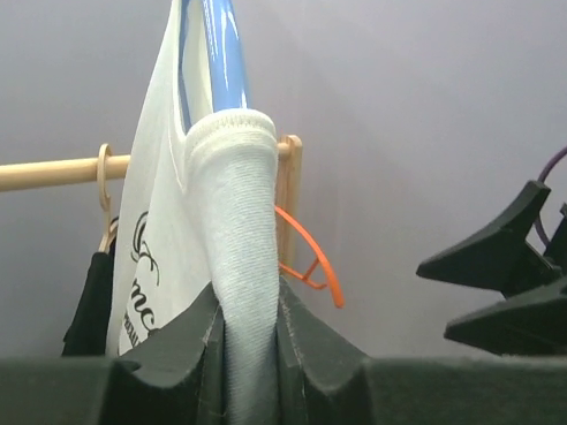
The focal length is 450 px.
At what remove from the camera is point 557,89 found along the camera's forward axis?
653 mm

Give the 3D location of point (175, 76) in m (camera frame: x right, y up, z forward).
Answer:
(-0.040, 0.051, 0.168)

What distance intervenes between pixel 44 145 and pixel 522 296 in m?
0.705

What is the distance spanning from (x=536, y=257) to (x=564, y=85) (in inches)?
15.58

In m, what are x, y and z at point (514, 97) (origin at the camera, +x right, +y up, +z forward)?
(0.336, 0.168, 0.682)

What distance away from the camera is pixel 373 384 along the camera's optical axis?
0.033m

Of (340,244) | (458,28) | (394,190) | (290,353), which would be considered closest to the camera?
(290,353)

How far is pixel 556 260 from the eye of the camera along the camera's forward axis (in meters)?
0.359

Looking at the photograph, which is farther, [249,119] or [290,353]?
[249,119]

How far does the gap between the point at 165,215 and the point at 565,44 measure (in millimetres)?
671

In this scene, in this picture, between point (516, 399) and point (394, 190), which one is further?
point (394, 190)

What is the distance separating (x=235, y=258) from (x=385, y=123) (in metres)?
0.723

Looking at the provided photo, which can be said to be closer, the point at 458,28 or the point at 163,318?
the point at 163,318

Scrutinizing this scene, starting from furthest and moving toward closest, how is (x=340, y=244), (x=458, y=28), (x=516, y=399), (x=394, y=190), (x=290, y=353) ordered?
(x=340, y=244)
(x=394, y=190)
(x=458, y=28)
(x=290, y=353)
(x=516, y=399)

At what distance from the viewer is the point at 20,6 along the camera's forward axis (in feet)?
2.157

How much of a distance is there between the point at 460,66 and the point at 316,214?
1.189 feet

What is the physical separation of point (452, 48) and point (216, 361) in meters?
0.737

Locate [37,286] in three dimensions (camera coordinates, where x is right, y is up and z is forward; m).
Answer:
(-0.424, -0.127, 0.745)

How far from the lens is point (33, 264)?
734 millimetres

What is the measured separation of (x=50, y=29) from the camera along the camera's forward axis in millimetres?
690

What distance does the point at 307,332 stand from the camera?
0.093 metres

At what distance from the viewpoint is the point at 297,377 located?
69 millimetres

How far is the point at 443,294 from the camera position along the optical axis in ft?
2.650
